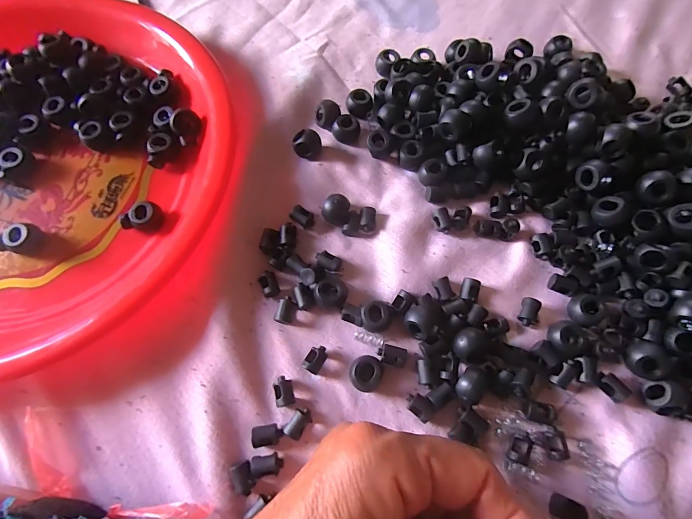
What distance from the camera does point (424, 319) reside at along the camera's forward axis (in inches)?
7.83

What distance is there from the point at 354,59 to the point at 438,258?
0.16 m

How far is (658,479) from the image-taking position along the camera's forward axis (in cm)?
17.7

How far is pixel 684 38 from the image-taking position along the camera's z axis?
27.4 cm

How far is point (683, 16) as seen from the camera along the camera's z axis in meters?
0.28

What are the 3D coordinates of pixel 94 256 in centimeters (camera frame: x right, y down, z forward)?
(-14.9, -0.2, 22.5)

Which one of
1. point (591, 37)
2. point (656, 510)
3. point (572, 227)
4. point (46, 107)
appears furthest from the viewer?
point (591, 37)

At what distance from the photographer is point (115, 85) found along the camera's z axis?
253mm

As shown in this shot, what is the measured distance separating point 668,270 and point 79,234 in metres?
0.33

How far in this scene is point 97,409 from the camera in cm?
19.6

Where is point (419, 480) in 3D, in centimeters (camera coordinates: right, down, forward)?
(2.5, 7.7, 13.1)

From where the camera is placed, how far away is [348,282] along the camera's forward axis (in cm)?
22.0

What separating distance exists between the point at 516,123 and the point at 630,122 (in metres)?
0.06

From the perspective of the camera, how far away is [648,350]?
18.7 centimetres

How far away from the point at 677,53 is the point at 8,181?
1.500 ft

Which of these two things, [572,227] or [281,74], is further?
[281,74]

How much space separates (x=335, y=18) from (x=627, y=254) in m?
0.26

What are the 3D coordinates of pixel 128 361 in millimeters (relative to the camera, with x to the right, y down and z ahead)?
(-114, 54, 199)

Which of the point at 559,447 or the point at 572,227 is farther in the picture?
the point at 572,227

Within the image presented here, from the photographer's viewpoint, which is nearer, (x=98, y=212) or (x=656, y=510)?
(x=656, y=510)

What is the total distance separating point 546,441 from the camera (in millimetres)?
185

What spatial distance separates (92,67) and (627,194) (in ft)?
1.13

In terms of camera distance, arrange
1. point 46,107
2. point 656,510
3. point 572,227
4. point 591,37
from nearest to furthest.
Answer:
point 656,510
point 572,227
point 46,107
point 591,37
